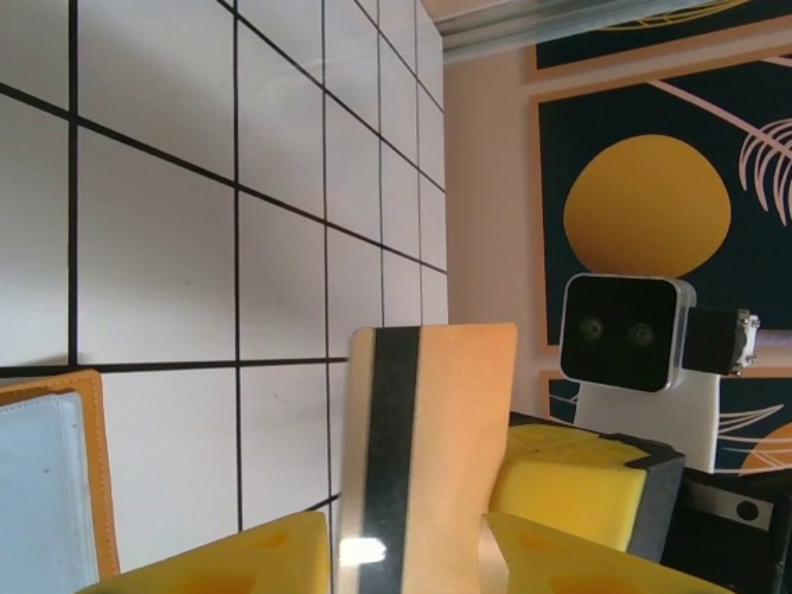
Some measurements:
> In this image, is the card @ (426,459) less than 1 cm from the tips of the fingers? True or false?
false
